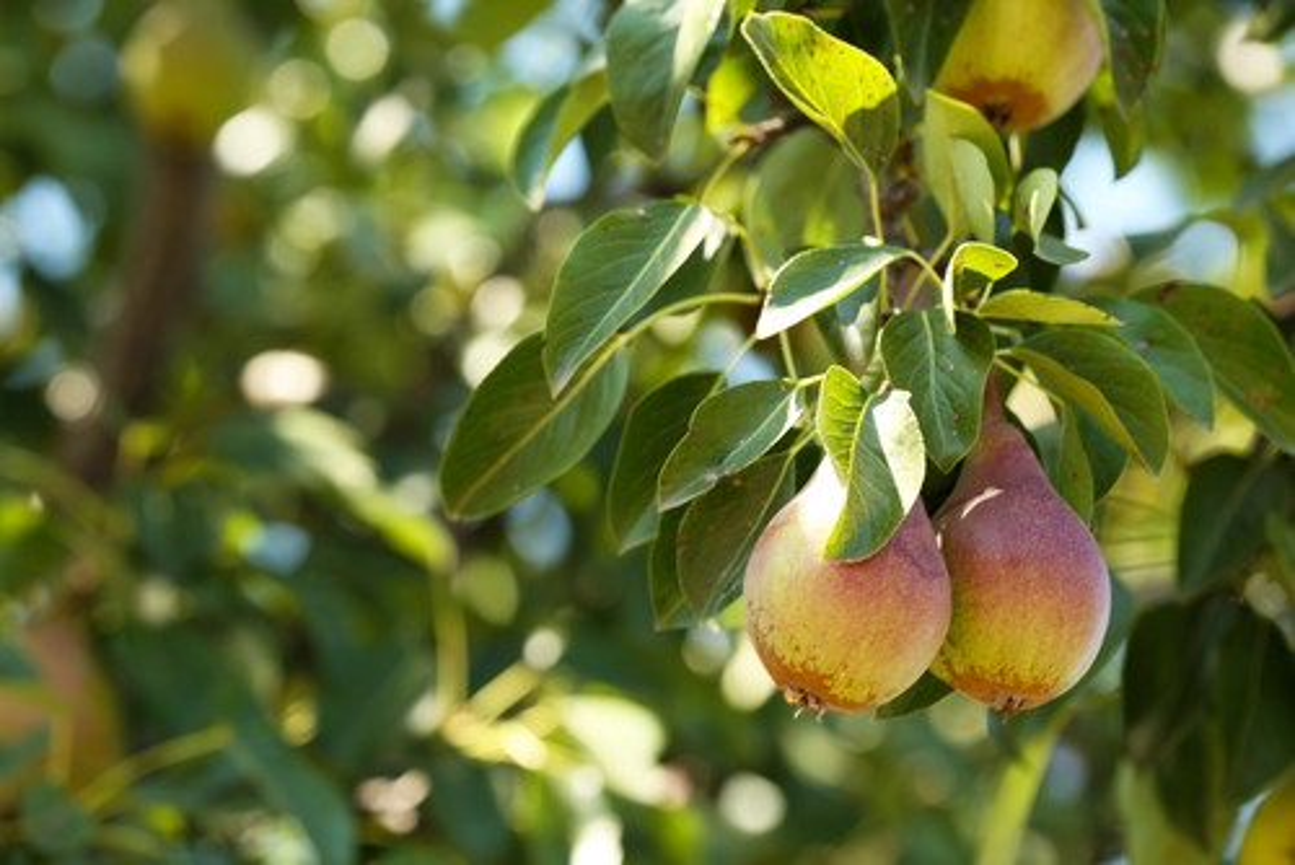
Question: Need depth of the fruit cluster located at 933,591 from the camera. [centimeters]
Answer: 78.3 centimetres

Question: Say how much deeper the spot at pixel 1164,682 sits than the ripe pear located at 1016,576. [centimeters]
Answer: 34.2 centimetres

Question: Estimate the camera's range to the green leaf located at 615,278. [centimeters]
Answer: 86.8 centimetres

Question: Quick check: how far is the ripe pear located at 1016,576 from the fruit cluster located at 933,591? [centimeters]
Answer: 3.2 centimetres

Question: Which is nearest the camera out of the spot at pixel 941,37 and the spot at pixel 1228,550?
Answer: The spot at pixel 941,37

